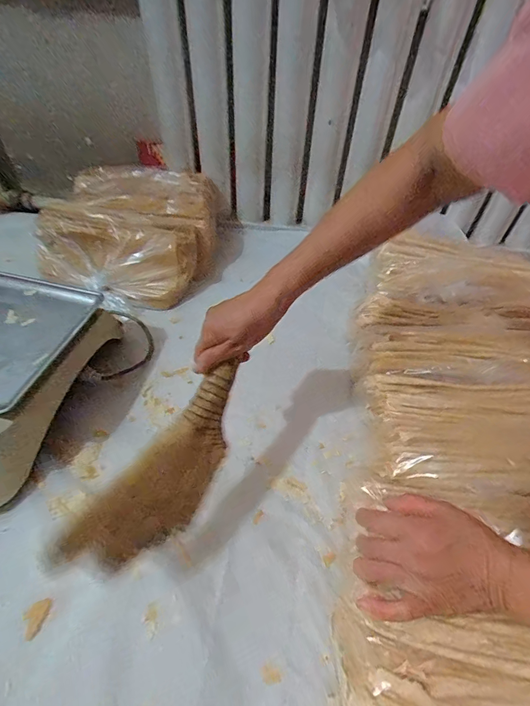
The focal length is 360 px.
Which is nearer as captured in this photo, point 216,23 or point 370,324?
point 370,324

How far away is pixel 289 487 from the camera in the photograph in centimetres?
49.8

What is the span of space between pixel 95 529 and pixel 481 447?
427 mm

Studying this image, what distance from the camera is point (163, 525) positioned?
0.381m

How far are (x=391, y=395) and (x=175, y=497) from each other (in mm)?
292

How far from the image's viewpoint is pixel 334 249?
1.228ft

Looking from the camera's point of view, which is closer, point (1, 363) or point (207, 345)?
point (207, 345)

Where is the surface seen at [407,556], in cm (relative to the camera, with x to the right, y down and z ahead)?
(12.8, 18.4, 32.2)

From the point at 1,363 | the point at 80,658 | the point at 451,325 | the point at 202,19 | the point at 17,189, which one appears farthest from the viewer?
the point at 17,189

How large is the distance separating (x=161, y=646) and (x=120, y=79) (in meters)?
0.772

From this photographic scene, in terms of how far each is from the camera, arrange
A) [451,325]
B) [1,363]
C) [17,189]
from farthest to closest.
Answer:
1. [17,189]
2. [451,325]
3. [1,363]

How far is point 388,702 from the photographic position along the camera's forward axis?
279 millimetres

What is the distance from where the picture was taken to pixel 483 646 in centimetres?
29.9

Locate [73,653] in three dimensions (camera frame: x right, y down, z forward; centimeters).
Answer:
(-20.2, 31.7, 37.7)

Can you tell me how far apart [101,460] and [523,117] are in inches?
22.79

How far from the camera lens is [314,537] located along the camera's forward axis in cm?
45.8

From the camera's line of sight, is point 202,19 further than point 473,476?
Yes

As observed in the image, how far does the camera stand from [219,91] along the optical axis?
2.312 feet

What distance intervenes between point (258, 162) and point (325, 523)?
749 millimetres

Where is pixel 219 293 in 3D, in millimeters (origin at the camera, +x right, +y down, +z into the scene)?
(-96, -125, 755)

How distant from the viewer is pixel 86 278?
2.333 feet

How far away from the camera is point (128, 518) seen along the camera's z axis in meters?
0.354

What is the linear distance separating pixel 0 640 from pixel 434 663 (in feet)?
1.444
